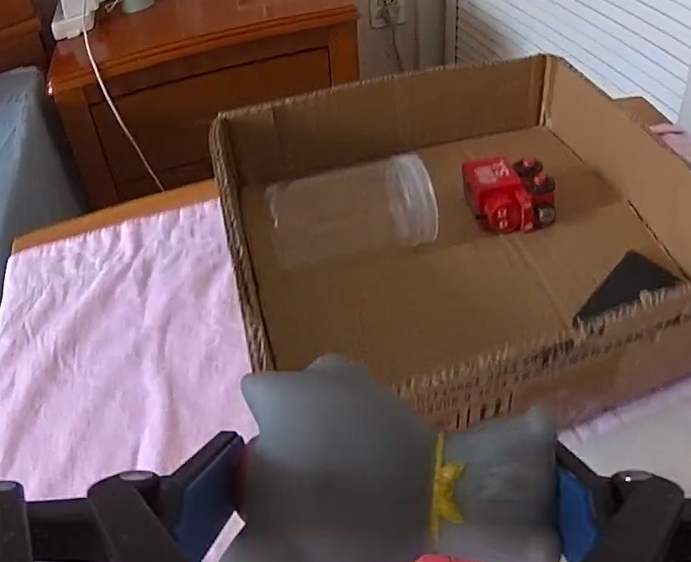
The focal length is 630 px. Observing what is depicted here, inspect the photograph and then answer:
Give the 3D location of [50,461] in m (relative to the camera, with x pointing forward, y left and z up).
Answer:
(0.300, 0.158, -0.094)

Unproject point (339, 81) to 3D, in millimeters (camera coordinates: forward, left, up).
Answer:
(967, 13, 317)

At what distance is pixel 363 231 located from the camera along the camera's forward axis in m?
0.348

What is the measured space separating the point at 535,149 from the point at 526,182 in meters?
0.086

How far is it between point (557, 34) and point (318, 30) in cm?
40.7

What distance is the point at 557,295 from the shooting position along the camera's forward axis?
32.9 centimetres

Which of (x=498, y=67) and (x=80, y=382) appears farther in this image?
(x=498, y=67)

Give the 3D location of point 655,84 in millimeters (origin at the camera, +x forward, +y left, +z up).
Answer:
(770, -426, 278)

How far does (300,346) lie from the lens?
1.053ft

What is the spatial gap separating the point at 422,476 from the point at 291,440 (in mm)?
27

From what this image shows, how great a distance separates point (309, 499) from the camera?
0.118 m

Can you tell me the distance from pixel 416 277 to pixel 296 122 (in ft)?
0.459

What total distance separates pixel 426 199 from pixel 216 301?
0.450 feet

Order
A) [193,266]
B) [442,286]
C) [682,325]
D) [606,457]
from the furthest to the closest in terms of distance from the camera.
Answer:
1. [193,266]
2. [442,286]
3. [682,325]
4. [606,457]

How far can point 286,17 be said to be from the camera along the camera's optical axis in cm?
86.0

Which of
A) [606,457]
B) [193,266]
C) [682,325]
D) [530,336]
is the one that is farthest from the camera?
[193,266]

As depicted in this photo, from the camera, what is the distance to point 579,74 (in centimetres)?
39.6

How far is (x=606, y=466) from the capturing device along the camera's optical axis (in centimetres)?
23.0

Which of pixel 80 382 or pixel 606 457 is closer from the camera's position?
pixel 606 457

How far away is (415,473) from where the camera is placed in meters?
0.118

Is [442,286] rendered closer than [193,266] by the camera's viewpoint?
Yes

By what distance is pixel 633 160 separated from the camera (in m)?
0.358

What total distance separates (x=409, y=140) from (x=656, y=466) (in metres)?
0.291
